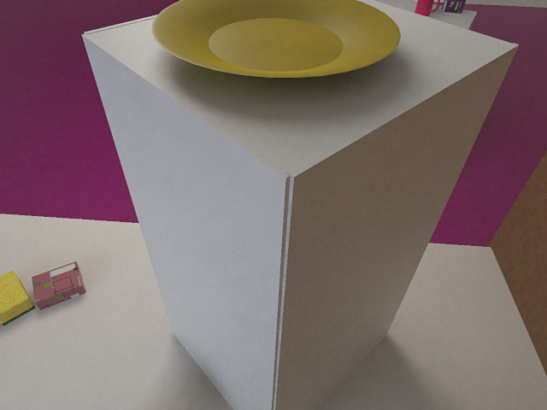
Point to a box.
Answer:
(58, 285)

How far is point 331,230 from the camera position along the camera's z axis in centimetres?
29.2

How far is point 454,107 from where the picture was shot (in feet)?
1.093

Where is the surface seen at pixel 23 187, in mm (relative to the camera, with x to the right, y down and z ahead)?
(-1235, -87, 1941)

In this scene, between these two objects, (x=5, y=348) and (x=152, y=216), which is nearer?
(x=152, y=216)

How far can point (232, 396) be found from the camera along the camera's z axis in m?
0.595

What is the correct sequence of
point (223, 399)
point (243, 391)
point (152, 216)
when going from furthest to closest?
point (223, 399) > point (243, 391) > point (152, 216)

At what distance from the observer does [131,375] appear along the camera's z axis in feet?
2.193

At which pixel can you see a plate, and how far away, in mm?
(277,36), 354 mm

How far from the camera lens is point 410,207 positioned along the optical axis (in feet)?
1.323

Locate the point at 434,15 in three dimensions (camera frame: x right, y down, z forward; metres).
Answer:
(0.720, -0.846, 1.757)

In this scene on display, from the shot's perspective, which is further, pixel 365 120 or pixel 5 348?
pixel 5 348

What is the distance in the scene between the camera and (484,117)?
412mm

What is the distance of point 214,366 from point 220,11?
47.8 cm

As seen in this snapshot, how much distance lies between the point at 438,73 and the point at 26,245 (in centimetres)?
89.3

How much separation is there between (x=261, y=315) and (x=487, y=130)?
254.1 centimetres

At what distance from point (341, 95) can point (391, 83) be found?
0.046 metres

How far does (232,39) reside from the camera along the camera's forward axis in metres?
0.346

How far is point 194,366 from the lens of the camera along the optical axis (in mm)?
683
